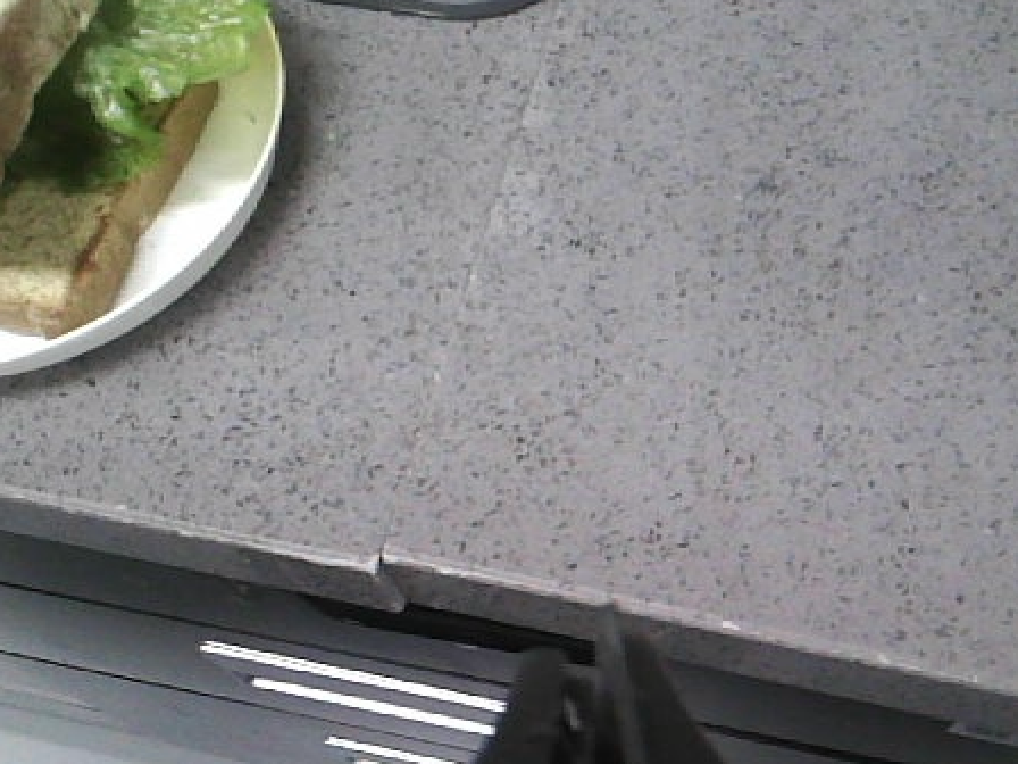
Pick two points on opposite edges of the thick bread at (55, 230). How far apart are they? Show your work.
Physical size ≈ 4.7 cm
Endpoints: (31, 183), (100, 314)
Apparent size = √((100 − 31)² + (314 − 183)²) = 148 px
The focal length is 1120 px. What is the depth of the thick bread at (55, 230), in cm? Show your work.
Depth = focal length × physical size / apparent size = 1120 × 4.7 / 148 = 35.6 cm
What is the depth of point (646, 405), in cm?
32.1
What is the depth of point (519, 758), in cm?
8.9
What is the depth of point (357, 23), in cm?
39.6
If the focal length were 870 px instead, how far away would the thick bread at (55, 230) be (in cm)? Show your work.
Depth = focal length × physical size / apparent size = 870 × 4.7 / 148 = 27.6 cm
